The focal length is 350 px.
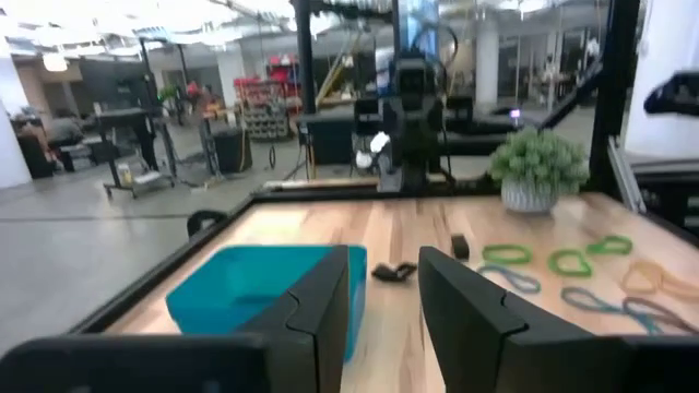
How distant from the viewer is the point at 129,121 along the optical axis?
355.2 cm

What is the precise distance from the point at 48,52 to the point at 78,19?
481 mm

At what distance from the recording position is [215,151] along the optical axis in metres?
3.586

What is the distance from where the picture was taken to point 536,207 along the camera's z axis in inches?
18.35

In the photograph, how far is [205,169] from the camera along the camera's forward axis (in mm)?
3686

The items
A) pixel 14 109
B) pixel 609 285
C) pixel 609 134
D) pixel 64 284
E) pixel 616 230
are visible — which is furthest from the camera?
pixel 14 109

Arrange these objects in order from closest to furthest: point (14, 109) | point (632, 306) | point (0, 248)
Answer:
point (632, 306), point (0, 248), point (14, 109)

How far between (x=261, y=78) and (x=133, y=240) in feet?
6.963

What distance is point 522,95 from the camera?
2.937m

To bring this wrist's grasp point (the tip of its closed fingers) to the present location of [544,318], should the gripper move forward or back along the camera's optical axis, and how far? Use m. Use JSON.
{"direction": "back", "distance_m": 0.046}

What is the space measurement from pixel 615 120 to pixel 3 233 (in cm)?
377.8

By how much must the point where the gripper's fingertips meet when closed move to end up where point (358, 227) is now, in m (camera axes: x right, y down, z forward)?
(-0.002, 0.019, 0.369)

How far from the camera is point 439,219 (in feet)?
1.564

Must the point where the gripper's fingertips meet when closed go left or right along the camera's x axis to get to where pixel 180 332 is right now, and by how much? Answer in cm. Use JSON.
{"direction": "left", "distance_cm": 16.9}

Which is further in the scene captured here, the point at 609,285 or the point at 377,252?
the point at 377,252

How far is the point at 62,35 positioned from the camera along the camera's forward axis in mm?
3550

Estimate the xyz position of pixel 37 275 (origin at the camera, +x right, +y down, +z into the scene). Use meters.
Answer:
(-1.854, 0.447, 2.059)

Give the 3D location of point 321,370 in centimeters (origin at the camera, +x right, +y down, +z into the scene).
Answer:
(-0.5, 3.0, 6.1)

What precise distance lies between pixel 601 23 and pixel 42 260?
2.981m

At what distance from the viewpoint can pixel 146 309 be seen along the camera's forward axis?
36.7 centimetres

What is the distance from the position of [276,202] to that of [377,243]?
22.7cm

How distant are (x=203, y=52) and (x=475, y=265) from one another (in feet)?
13.217

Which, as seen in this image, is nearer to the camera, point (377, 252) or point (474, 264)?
point (474, 264)

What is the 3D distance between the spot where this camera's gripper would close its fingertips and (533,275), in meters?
0.294

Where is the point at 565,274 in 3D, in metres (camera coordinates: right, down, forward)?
(0.207, 0.073, 0.342)

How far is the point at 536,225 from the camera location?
0.431 metres
